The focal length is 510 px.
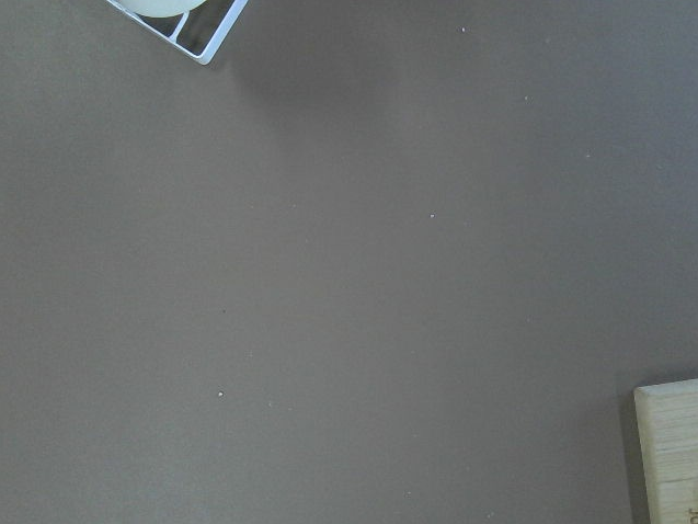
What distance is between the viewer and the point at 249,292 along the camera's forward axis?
1.239ft

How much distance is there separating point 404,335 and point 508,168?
142 mm

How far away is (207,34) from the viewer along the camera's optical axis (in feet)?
1.210

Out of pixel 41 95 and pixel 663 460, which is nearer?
pixel 663 460

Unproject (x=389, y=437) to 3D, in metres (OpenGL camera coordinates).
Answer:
(0.030, -0.130, -0.375)

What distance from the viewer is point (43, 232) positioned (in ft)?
1.259

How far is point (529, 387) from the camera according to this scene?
1.213 feet

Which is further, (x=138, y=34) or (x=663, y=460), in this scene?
(x=138, y=34)

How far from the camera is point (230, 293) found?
0.378 meters

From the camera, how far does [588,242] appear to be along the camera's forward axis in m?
0.365

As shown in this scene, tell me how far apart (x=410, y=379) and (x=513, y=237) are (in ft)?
0.419

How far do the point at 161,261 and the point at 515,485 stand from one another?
0.308 meters

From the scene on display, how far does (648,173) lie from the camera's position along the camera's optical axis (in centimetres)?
36.2

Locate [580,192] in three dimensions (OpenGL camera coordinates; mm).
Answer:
(165, 50, -365)

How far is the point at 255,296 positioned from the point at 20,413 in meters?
0.204

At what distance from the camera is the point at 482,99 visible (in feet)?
1.202

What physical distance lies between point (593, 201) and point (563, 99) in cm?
7.6

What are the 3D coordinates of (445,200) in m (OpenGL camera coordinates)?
(0.070, 0.045, -0.369)

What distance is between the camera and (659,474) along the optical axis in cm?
34.9

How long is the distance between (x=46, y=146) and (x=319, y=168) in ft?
0.676
